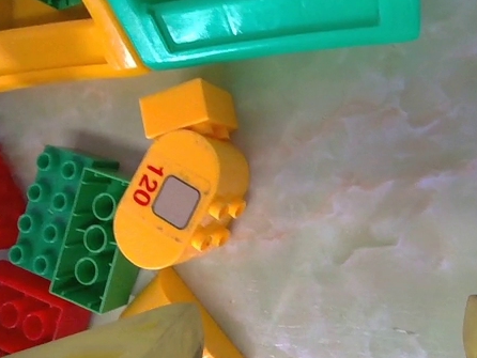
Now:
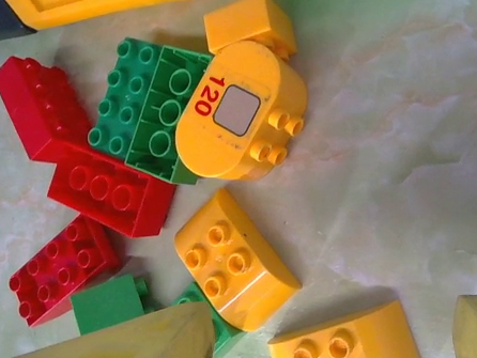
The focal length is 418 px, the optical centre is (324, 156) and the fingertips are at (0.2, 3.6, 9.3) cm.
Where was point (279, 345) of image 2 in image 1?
out of view
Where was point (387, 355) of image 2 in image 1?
out of view
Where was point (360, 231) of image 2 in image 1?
[305, 310]
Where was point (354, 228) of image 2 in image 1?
[298, 307]
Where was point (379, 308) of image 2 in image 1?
out of view
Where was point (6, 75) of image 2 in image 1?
out of view
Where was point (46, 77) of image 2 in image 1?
out of view
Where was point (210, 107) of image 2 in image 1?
[149, 197]
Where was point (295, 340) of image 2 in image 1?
out of view
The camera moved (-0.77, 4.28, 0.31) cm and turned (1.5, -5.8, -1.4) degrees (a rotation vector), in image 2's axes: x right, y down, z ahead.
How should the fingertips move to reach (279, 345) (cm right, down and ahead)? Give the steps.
In image 1: out of view, so can't triangulate
Depth by eye ≈ 17.5 cm
Right of the camera = (x - centre x) · depth / focal length = (279 - 324) · 17.5 / 418 = -1.9 cm
Down from the camera = (y - centre y) · depth / focal length = (345 - 156) · 17.5 / 418 = 7.9 cm
From the fingertips = (right, down, depth) - fingertips = (-1.9, 7.9, 17.5) - (0.2, 3.6, 9.3) = (-2.1, 4.3, 8.2) cm
Between the fingers? no
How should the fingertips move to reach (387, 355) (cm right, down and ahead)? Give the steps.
In image 1: out of view, so can't triangulate
Depth by eye ≈ 16.3 cm
Right of the camera = (x - centre x) · depth / focal length = (387 - 324) · 16.3 / 418 = 2.5 cm
Down from the camera = (y - centre y) · depth / focal length = (355 - 156) · 16.3 / 418 = 7.8 cm
From the fingertips = (right, down, depth) - fingertips = (2.5, 7.8, 16.3) - (0.2, 3.6, 9.3) = (2.3, 4.2, 7.0) cm
Between the fingers? no
